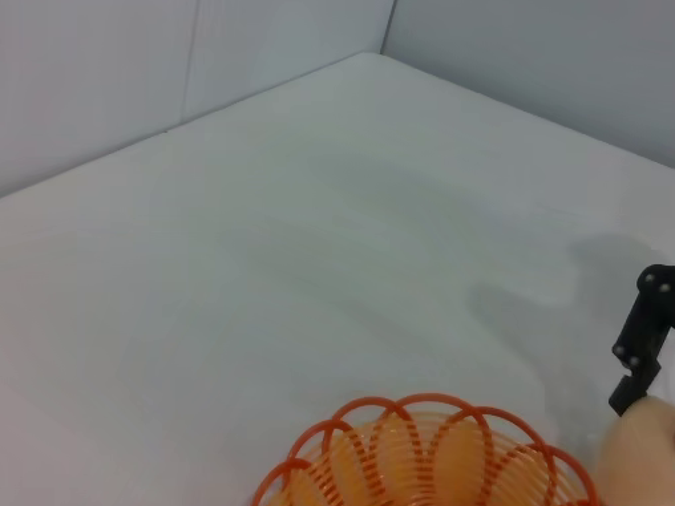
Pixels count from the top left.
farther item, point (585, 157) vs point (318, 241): Point (585, 157).
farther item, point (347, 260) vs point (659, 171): Point (659, 171).
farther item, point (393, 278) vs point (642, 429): Point (393, 278).
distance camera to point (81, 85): 52.2 cm.
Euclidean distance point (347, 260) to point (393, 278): 3.3 cm.
